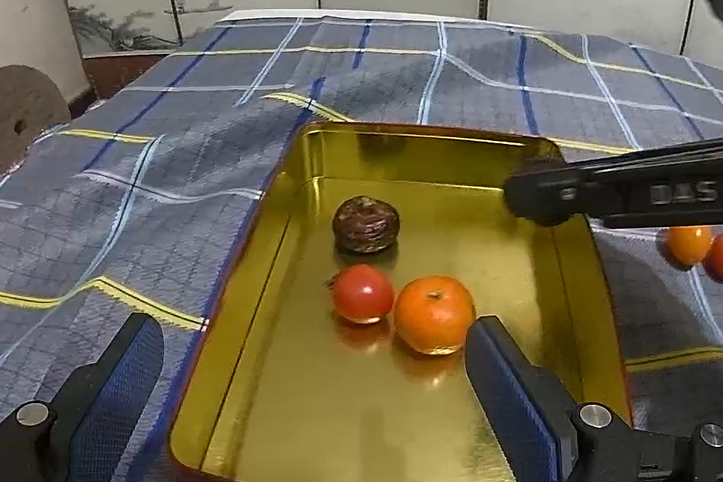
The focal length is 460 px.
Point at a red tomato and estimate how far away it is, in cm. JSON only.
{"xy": [362, 291], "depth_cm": 22.4}
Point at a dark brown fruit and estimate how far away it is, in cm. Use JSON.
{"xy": [366, 223], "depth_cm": 26.7}
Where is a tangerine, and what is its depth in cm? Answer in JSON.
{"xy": [432, 311], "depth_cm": 20.4}
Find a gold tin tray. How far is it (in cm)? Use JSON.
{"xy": [308, 406], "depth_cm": 20.3}
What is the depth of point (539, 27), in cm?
87.6
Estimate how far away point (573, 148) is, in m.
0.350
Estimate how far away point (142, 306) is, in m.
0.243
